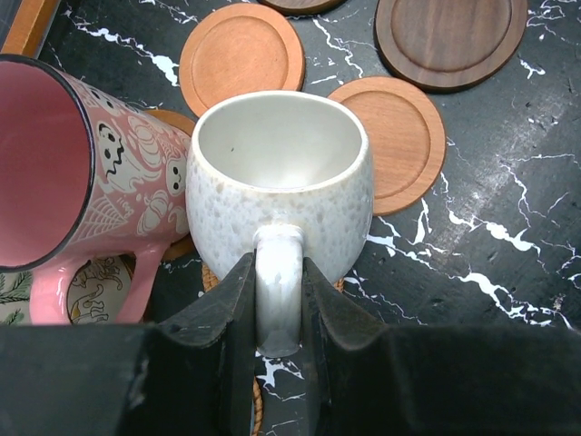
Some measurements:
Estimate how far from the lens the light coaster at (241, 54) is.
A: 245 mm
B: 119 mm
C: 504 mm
A

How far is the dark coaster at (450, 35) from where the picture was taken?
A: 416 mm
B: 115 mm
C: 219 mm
C

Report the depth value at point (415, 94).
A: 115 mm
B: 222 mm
B

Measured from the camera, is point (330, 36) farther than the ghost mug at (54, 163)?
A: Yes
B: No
A

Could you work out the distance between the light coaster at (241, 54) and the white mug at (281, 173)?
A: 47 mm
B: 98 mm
B

